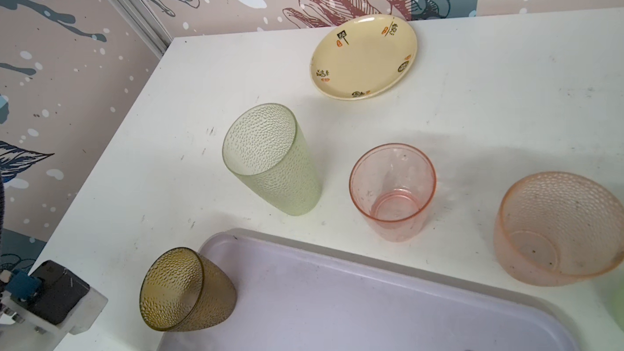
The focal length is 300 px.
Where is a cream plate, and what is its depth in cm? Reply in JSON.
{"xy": [364, 56], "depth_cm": 43.9}
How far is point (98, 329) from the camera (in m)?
0.395
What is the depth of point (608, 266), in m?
0.187
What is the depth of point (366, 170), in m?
0.290
